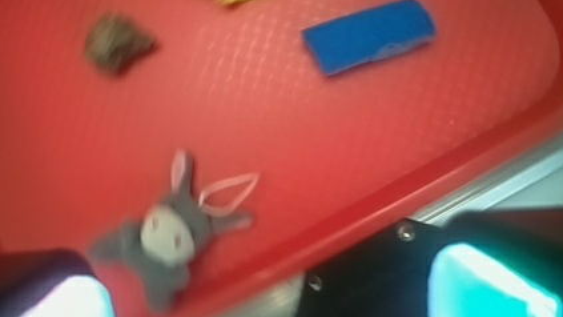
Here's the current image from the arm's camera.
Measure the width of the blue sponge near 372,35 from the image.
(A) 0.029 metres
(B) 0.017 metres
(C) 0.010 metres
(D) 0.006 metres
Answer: (A) 0.029 metres
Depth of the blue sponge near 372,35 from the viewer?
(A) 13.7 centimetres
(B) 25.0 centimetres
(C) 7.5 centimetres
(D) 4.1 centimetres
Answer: (B) 25.0 centimetres
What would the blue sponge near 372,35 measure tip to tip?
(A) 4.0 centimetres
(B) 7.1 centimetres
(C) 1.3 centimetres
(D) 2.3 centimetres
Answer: (B) 7.1 centimetres
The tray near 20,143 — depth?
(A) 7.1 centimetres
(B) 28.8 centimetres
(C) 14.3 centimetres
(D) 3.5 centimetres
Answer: (B) 28.8 centimetres
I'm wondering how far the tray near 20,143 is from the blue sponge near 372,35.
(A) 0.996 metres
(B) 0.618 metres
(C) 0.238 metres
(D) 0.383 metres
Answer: (C) 0.238 metres
